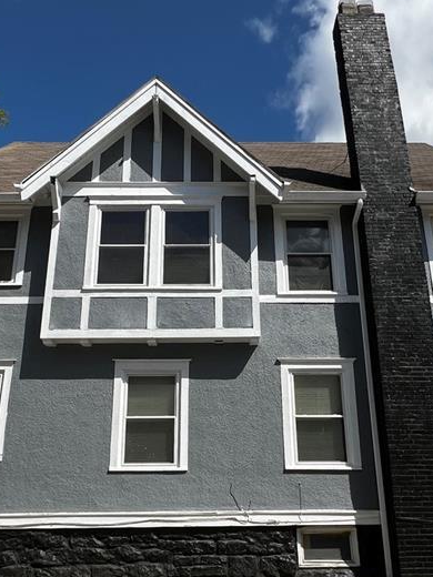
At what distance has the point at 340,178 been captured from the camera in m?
10.9

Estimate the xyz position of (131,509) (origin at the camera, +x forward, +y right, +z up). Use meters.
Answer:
(7.92, -1.26, -3.29)

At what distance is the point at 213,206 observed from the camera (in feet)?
31.4

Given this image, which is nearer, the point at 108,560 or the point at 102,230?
the point at 108,560

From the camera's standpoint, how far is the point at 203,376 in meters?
8.67

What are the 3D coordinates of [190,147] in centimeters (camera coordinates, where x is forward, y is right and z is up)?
(996, -47, 254)

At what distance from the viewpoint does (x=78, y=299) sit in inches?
348

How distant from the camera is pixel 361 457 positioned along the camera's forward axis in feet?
27.3

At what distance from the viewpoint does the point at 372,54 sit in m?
10.9

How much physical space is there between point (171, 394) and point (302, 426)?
7.08ft

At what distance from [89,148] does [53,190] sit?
38.2 inches

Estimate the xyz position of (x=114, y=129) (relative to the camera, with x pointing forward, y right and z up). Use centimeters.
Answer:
(969, -177, 277)

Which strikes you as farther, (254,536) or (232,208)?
(232,208)

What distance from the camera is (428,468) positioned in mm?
7870

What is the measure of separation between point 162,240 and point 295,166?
4.05m

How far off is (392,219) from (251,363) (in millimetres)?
3505

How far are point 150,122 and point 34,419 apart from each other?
5603mm

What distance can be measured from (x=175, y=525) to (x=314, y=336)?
3.70m

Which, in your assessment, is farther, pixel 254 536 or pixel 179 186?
pixel 179 186

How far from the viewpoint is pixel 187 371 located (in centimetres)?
869

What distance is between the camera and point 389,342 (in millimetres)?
8592
